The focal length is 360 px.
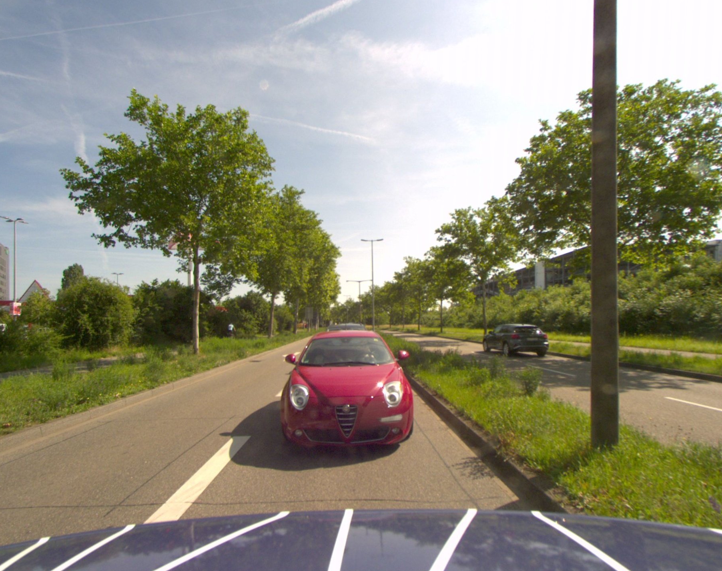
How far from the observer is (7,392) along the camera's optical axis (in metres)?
8.24

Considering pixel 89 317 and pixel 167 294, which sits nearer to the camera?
pixel 89 317

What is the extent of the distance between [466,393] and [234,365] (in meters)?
10.1

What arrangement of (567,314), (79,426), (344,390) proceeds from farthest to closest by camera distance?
(567,314) > (79,426) > (344,390)

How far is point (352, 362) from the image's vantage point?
278 inches

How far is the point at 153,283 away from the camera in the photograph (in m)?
28.2

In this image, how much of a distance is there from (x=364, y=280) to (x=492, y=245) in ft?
134

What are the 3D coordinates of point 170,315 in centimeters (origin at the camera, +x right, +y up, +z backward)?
(-1354, -217, -2529)

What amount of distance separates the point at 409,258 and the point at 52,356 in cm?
5157

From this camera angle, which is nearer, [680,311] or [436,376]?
[436,376]

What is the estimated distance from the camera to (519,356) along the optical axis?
15610mm

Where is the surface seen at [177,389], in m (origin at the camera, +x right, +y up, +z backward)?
(-4.81, -2.72, -9.17)

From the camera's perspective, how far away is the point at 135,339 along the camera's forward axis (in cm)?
2254

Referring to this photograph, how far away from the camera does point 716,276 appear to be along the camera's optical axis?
28402 millimetres

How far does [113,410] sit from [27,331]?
13.2m

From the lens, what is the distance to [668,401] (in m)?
7.78

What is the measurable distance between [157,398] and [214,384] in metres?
2.43

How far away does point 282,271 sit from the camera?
2670 cm

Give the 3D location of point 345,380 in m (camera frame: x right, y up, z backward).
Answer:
(-0.20, -1.26, -4.69)

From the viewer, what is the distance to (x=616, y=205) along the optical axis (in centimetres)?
352

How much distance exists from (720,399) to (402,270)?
183ft

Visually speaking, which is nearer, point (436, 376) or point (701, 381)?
point (436, 376)

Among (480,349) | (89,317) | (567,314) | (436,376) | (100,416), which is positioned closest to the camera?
(100,416)
